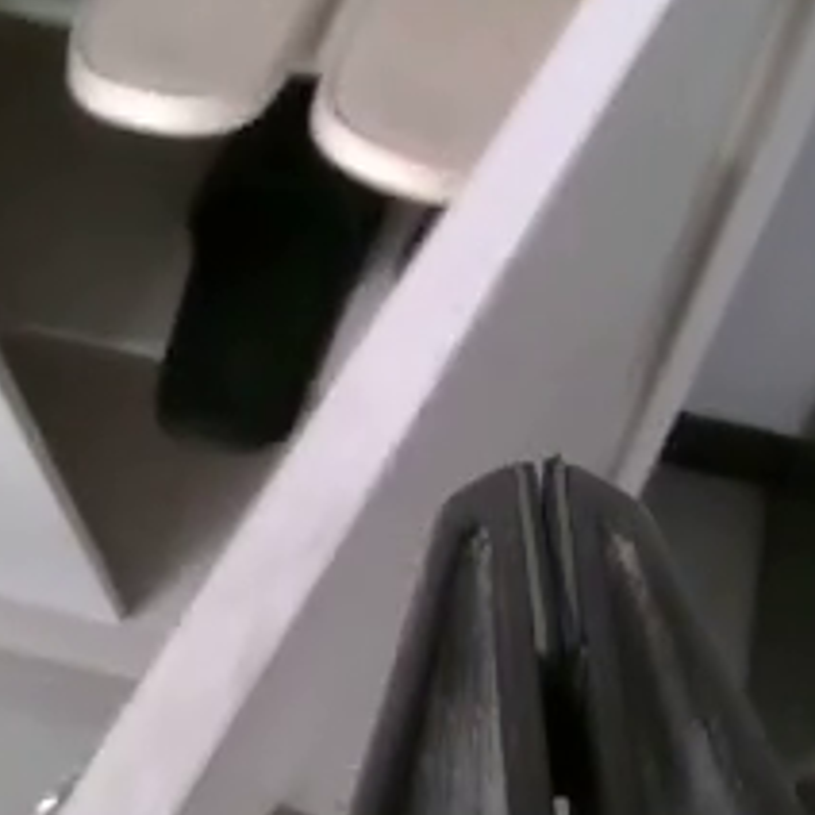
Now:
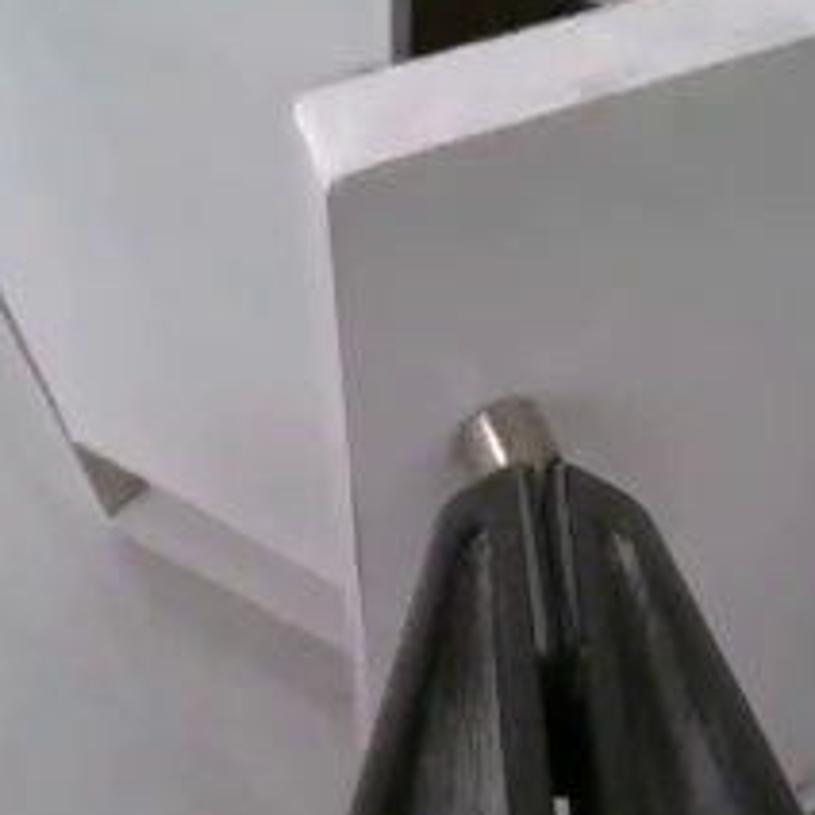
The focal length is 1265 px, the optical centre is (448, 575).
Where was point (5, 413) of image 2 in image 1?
out of view
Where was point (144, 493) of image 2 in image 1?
out of view
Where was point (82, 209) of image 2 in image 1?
out of view
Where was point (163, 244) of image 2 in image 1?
out of view
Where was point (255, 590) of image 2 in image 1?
out of view
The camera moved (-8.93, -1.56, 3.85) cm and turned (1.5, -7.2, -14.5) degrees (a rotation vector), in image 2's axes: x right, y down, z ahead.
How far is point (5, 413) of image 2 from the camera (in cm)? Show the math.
In image 1: out of view, so can't triangulate
Estimated depth ~ 109.7 cm
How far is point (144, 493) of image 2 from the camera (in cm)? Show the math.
In image 1: out of view, so can't triangulate
Estimated depth ~ 103.2 cm
